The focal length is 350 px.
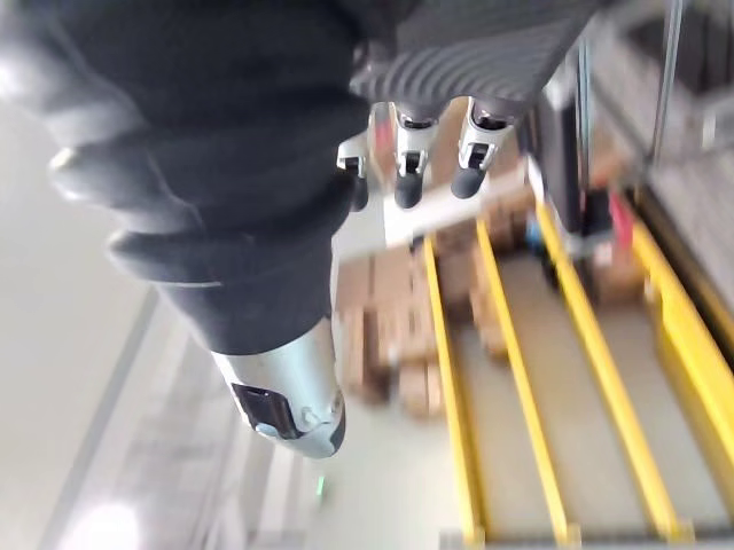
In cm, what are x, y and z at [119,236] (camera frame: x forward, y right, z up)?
(8.4, -5.8, 1.3)

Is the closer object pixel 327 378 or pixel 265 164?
pixel 265 164

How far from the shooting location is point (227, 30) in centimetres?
6.6

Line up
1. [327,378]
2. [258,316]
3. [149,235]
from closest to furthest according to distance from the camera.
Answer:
[149,235] < [258,316] < [327,378]

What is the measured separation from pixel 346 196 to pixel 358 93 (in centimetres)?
3.8

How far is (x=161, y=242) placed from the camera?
0.080 metres

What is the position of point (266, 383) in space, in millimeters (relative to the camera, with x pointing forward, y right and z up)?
(112, -30, -31)

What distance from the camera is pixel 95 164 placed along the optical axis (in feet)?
0.204

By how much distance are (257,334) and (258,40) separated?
0.228 feet

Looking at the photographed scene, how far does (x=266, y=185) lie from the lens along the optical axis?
94mm

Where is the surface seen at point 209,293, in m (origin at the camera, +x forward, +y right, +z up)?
(0.099, -0.043, -0.002)

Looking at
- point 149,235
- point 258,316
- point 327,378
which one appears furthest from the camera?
point 327,378

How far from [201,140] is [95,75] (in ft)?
0.082

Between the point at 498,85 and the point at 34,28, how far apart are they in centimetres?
12.7

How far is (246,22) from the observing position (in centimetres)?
6.5

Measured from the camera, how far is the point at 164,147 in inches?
3.10

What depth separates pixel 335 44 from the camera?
6.7 cm

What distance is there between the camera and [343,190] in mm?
114

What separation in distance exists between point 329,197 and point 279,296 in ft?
0.115

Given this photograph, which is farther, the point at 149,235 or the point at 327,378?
the point at 327,378

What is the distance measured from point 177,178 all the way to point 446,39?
0.081 m

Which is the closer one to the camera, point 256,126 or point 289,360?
point 256,126

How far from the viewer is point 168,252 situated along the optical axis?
8.3 cm
